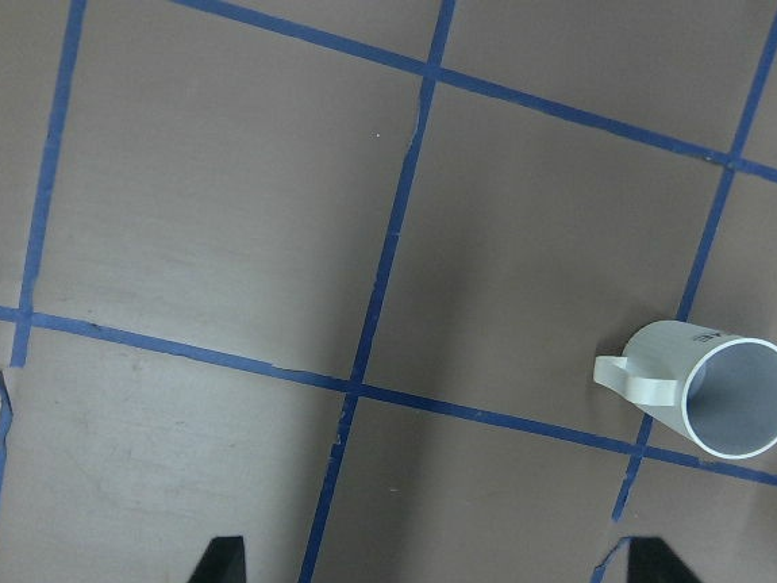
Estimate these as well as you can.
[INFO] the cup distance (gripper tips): 40.8 centimetres
